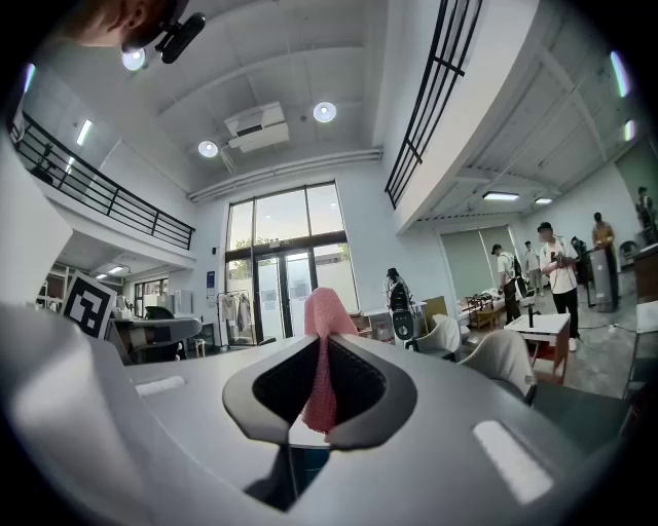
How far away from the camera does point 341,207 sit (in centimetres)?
368.9

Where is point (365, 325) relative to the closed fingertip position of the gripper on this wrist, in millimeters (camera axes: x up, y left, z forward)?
(-1150, -715, 2538)

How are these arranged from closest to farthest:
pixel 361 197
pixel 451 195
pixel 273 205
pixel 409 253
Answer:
1. pixel 451 195
2. pixel 409 253
3. pixel 361 197
4. pixel 273 205

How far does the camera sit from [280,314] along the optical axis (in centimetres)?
345.9

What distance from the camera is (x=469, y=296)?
2877 millimetres

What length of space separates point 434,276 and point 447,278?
369 mm

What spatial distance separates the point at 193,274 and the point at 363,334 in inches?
182.55

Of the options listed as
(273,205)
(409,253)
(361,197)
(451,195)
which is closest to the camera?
(451,195)

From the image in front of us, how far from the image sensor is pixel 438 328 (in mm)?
1093

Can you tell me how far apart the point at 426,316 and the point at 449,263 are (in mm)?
1409

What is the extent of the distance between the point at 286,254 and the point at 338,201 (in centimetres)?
192.1

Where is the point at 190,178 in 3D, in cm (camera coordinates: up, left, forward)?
(257.1, 432.6, 371.9)

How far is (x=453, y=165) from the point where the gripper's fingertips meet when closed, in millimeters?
2270

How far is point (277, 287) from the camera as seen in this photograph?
3.62 m

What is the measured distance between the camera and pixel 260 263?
3806 millimetres

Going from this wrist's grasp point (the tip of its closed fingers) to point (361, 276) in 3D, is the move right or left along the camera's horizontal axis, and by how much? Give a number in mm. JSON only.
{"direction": "right", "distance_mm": 751}

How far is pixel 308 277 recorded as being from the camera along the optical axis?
3632 millimetres

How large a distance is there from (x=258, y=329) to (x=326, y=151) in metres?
4.89

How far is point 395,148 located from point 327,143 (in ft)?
6.62

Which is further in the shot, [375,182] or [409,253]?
[375,182]

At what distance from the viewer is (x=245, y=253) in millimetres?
3853

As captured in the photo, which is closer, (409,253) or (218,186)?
(409,253)

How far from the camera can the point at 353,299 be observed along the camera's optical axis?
338.9 centimetres

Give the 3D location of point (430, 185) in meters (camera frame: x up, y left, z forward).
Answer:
(1.026, -1.458, 1.835)

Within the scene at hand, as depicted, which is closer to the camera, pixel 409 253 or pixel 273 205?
pixel 409 253

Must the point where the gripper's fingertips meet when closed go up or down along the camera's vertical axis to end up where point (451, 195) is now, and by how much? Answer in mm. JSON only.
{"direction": "up", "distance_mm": 1207}

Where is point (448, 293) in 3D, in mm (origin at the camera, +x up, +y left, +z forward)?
(-782, -2751, 2939)
